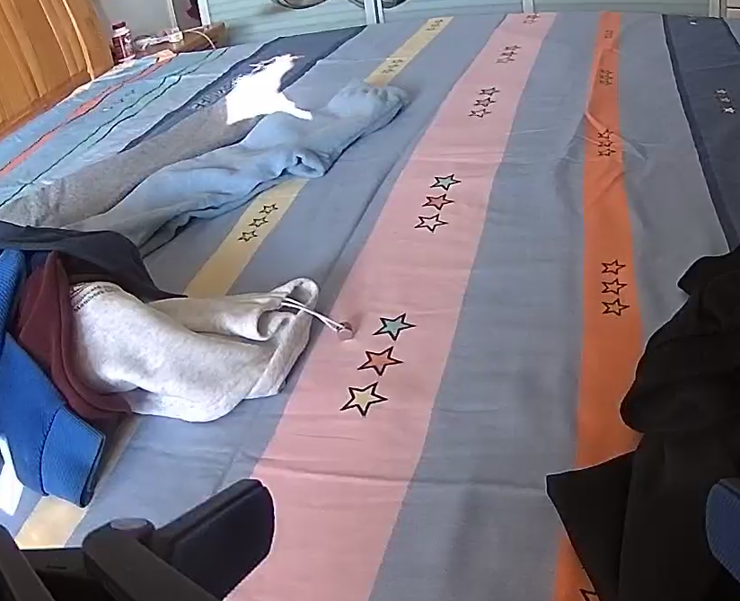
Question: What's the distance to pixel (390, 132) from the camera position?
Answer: Pixel (390, 132) lies at roughly 970 mm from the camera.

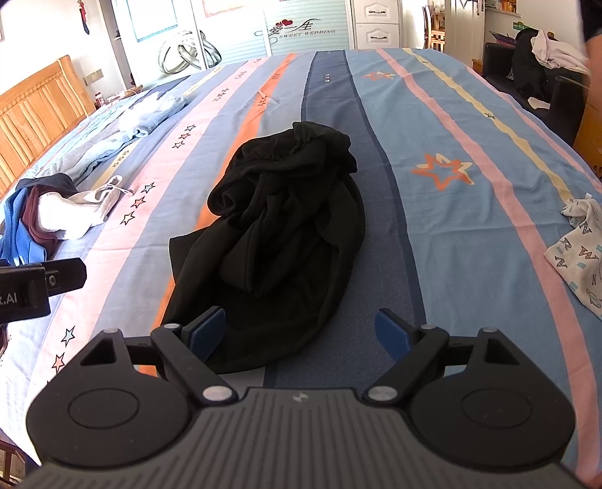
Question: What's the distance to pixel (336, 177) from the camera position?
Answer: Pixel (336, 177) lies at roughly 332 mm from the camera.

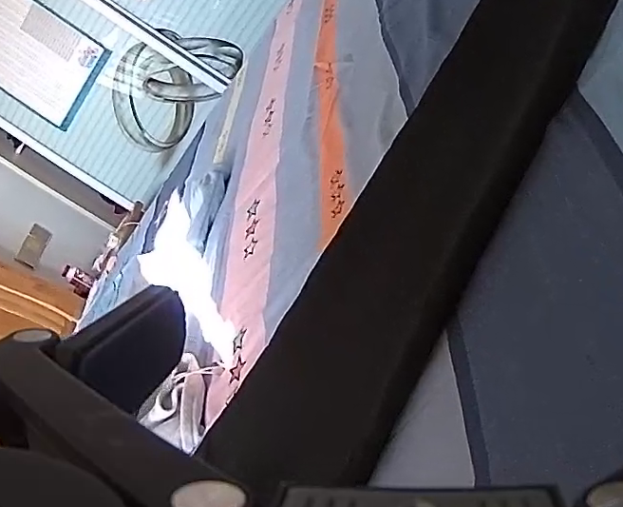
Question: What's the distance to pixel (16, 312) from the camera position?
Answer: Pixel (16, 312) lies at roughly 2133 mm from the camera.

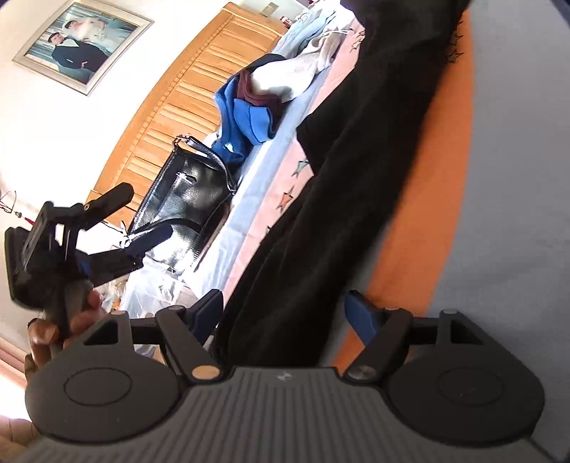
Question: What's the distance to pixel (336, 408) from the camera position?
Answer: Pixel (336, 408) lies at roughly 46 mm from the camera.

